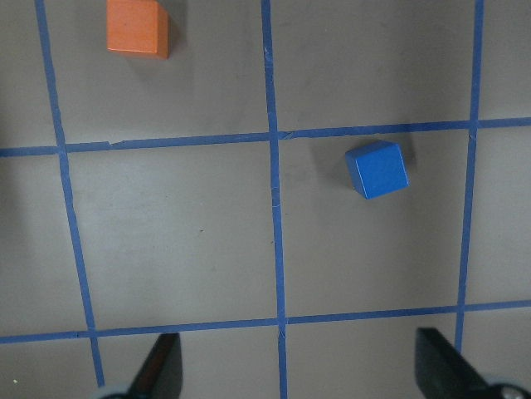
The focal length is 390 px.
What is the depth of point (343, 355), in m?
0.525
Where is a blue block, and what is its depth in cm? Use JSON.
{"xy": [377, 168], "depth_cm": 41.3}
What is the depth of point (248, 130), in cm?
45.0
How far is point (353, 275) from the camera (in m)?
0.498
